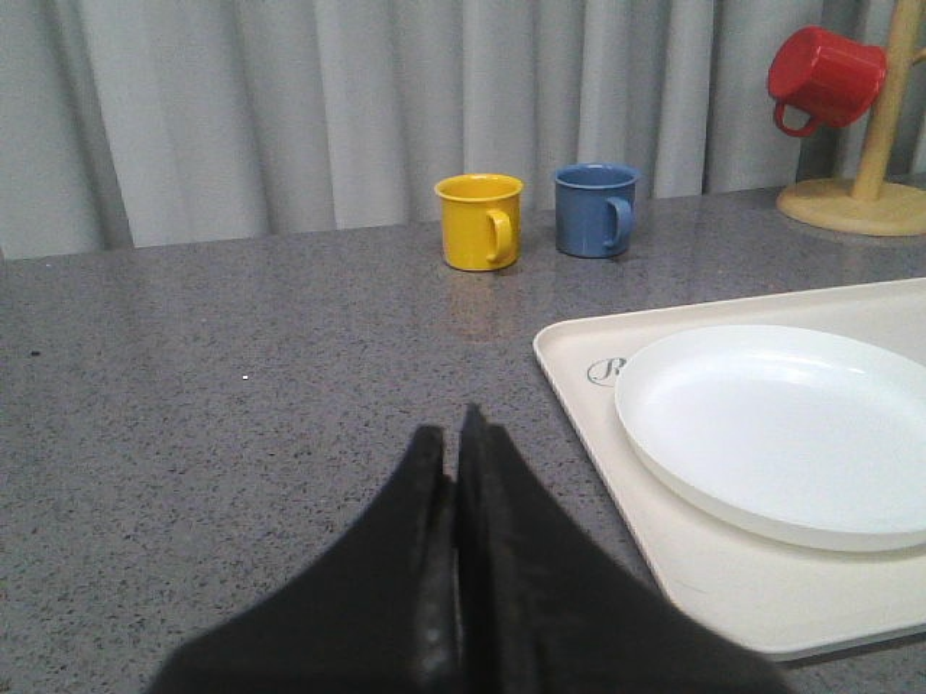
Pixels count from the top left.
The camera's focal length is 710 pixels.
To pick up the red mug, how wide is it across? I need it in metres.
0.093
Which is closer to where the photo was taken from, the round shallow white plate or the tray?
tray
